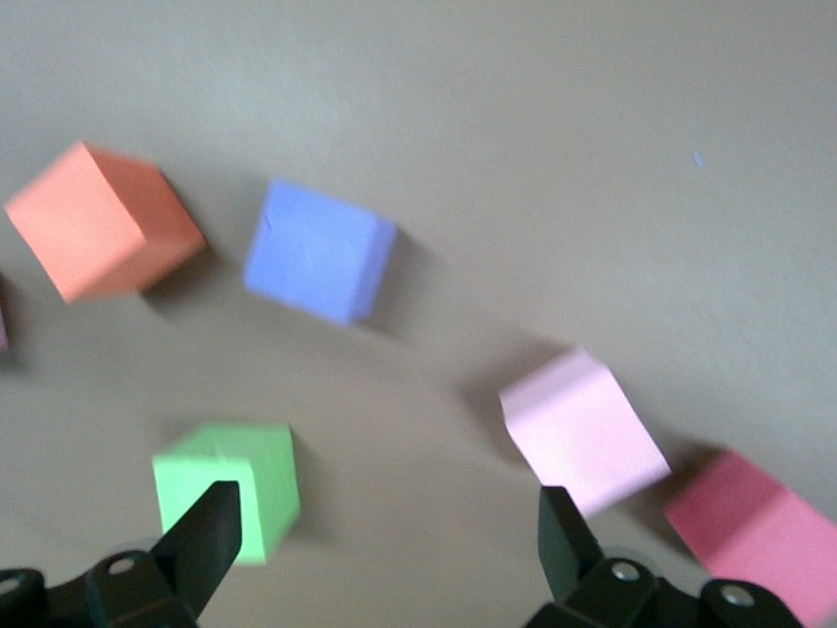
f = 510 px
If this photo were printed on thin paper, held up to a light and viewed from the back, on which side would the pink block at pixel (573, 425) be: left or right? -> Left
The arm sets a ruler down so it separates the pink block at pixel (573, 425) from the sky-blue block at pixel (321, 249). Which side of the ruler is the pink block at pixel (573, 425) on in the image, left or right? -> Right
